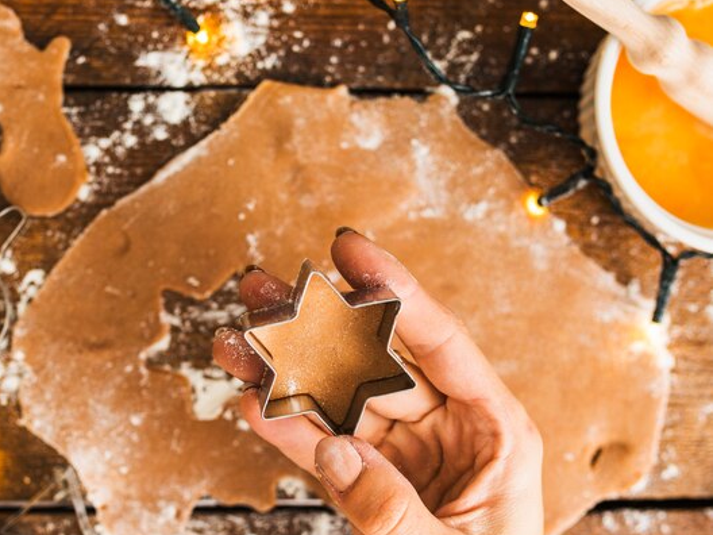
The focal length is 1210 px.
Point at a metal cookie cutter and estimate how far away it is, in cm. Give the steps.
Position in the image: (327, 351)
Opposite edges: (249, 343), (399, 357)
Span in pixels = sqrt((399 - 249)**2 + (357 - 343)**2) = 151 px
Real span ~ 5.8 cm
Distance = focal length * real span / span in pixels = 1210 * 5.8 / 151 = 46.5 cm
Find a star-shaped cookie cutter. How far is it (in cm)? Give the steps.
Position in the image: (305, 397)
Opposite edges: (255, 351), (401, 360)
Span in pixels = sqrt((401 - 255)**2 + (360 - 351)**2) = 146 px
Real span ~ 5.5 cm
Distance = focal length * real span / span in pixels = 1210 * 5.5 / 146 = 45.6 cm
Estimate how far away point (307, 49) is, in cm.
54.9
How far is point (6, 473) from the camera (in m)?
0.551
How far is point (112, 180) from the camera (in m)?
0.547
